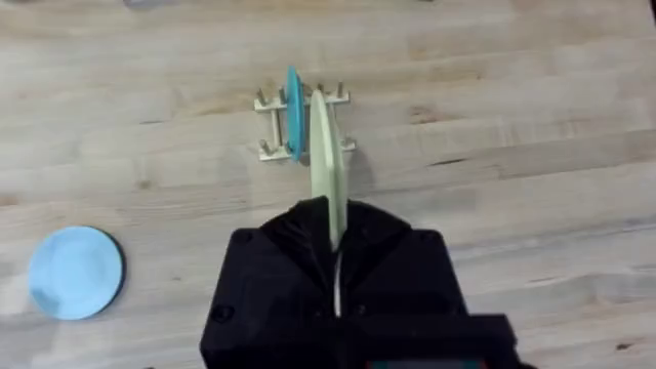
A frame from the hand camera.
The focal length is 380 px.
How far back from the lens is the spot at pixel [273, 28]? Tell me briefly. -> Its depth is about 53.0 centimetres.
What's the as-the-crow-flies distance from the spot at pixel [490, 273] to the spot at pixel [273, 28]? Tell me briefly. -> About 44.8 centimetres apart.
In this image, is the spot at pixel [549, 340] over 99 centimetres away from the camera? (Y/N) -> N
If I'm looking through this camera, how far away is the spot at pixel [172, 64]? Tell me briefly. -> I'd say 51.7 centimetres.
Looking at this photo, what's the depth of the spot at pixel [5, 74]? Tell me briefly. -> I'd say 50.8 centimetres.
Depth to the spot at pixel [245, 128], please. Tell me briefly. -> 50.8 centimetres from the camera.
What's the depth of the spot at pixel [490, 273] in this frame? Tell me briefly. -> Approximately 49.5 centimetres.
